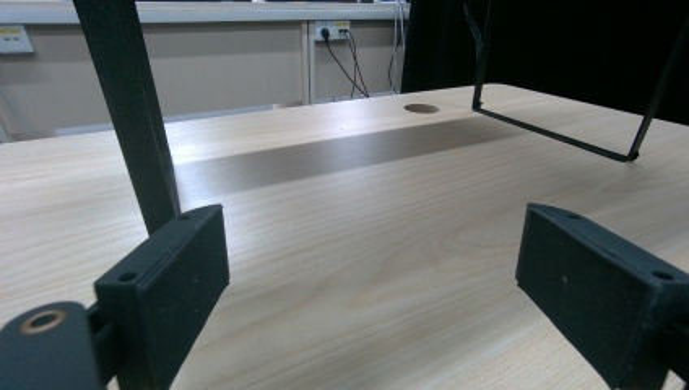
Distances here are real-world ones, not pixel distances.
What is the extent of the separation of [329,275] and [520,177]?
0.520 ft

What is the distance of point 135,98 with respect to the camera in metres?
0.102

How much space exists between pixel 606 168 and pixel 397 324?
223 mm

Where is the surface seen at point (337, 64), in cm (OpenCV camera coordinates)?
(-2.7, -50.0, 133.8)

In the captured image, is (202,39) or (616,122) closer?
(616,122)

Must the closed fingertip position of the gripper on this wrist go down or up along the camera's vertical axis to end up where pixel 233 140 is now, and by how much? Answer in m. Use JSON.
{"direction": "up", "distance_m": 0.052}

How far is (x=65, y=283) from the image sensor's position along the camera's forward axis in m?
0.142

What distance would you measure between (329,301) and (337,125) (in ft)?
0.695

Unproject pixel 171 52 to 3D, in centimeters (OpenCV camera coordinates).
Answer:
(-54.1, -44.9, 109.8)

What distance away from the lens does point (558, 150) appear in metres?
0.281

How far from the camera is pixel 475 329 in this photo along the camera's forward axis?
126mm

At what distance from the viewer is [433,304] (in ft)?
0.446

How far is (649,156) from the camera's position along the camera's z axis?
0.276 meters

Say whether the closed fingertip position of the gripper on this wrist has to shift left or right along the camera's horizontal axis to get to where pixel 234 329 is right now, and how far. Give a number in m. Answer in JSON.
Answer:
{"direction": "left", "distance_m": 0.048}

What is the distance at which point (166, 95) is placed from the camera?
115.1cm

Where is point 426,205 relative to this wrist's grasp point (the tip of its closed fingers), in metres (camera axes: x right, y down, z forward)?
(0.037, -0.002, 0.088)

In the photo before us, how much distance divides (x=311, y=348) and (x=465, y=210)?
0.395 ft

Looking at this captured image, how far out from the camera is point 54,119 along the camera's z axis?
3.467 ft

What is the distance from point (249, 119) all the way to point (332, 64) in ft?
3.572

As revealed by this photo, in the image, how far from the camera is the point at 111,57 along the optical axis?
95mm

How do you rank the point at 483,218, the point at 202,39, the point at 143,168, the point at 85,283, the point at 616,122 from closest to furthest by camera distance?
the point at 143,168
the point at 85,283
the point at 483,218
the point at 616,122
the point at 202,39

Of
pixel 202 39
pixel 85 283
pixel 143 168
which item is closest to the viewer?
pixel 143 168

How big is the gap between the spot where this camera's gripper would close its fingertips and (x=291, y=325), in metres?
0.050

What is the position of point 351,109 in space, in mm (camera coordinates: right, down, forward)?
(8, -89, 366)

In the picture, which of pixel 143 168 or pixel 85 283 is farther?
pixel 85 283

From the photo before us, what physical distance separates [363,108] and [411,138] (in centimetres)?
9.7
